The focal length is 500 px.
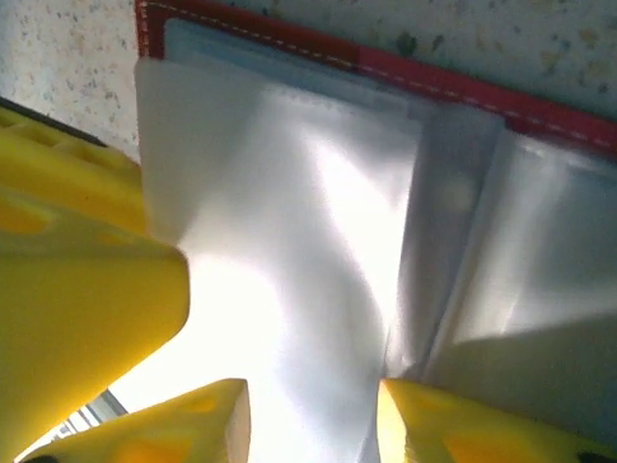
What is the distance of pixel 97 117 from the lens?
0.152 metres

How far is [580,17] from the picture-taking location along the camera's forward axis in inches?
2.35

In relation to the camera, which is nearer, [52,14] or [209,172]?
[209,172]

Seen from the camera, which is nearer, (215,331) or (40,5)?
(215,331)

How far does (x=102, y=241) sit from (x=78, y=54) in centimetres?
9.6

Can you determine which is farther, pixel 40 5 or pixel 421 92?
pixel 40 5

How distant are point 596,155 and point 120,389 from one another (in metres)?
0.214

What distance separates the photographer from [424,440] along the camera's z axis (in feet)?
0.221

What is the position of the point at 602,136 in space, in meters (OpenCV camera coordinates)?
(0.036, -0.012, 0.060)

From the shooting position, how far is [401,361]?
8.7 centimetres

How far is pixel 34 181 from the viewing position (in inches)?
4.03

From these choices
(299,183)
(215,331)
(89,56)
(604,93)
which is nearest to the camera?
(604,93)

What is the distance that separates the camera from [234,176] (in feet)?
0.321

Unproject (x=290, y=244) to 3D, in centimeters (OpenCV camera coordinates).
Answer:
(-0.3, 0.3, 9.5)

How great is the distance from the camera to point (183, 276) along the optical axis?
0.283 ft

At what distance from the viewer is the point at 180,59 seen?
100 millimetres

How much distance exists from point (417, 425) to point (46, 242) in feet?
0.194

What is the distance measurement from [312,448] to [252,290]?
0.040 metres

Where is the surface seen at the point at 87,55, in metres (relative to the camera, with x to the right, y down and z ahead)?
(-0.065, -0.052, 0.143)

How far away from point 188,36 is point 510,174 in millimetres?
66

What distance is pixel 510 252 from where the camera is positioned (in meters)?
0.068

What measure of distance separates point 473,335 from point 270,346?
49 millimetres

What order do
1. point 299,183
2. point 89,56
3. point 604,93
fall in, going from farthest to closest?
point 89,56
point 299,183
point 604,93
